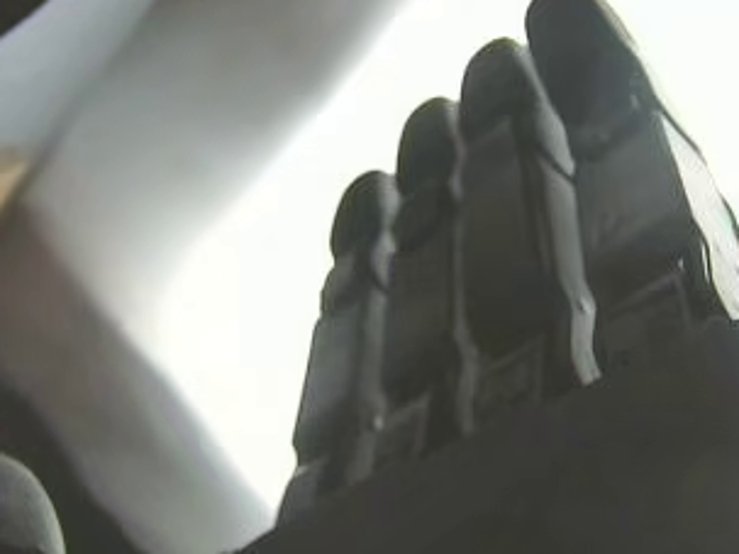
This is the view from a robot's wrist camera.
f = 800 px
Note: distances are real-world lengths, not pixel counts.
A straight line from the spot at pixel (x=140, y=513) to the spot at pixel (x=279, y=191) would be 303 millimetres long.
From the look of it, the spot at pixel (x=279, y=191) is 478 millimetres from the camera.
The spot at pixel (x=245, y=464) appears at a camera distance of 577 millimetres.
The camera sees the spot at pixel (x=130, y=59) at a depth of 458 millimetres.
Relative to the camera, the spot at pixel (x=140, y=513) sits at a depth of 620 millimetres.
